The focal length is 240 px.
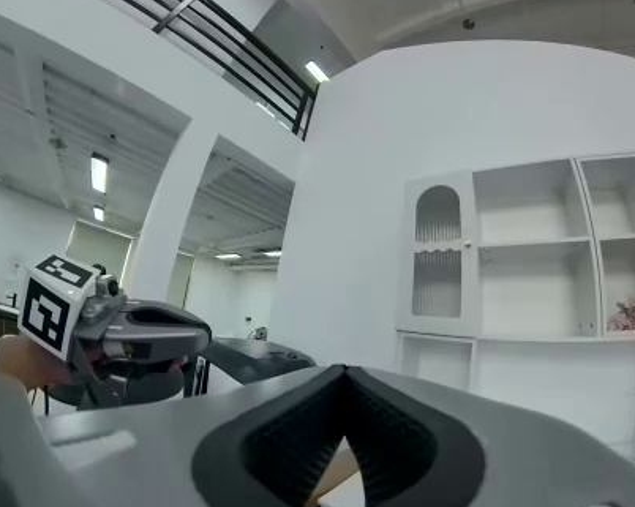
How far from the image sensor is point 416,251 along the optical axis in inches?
34.17

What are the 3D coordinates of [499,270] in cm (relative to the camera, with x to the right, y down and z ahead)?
(75.4, 7.3, 82.3)

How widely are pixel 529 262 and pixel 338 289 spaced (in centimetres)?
98.3

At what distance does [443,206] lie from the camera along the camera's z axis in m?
0.847

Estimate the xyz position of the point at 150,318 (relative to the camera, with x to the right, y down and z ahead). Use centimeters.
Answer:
(-19.0, 7.2, 24.2)

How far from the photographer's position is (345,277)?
4.504ft

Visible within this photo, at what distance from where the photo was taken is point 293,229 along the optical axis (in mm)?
1845

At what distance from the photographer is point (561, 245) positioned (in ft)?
1.824

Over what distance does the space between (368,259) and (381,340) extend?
43.9cm

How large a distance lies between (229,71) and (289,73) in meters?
0.722

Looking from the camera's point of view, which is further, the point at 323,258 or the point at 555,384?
the point at 323,258

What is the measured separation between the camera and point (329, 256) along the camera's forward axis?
150.6cm

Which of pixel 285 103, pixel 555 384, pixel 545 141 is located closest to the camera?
pixel 555 384

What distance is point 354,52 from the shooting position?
9.645 ft

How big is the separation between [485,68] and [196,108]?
73.74 inches

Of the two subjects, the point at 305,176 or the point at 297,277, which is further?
the point at 305,176

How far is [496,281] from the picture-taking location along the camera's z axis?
0.823 metres

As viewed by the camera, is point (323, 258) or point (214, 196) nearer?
point (323, 258)

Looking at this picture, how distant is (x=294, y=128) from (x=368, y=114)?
0.857m

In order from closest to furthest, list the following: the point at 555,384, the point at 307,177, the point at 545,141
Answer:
the point at 555,384 → the point at 545,141 → the point at 307,177

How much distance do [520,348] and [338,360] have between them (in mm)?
902

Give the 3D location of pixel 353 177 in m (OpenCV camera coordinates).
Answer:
(0.232, -0.511, 1.547)

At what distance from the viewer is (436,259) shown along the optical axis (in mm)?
816
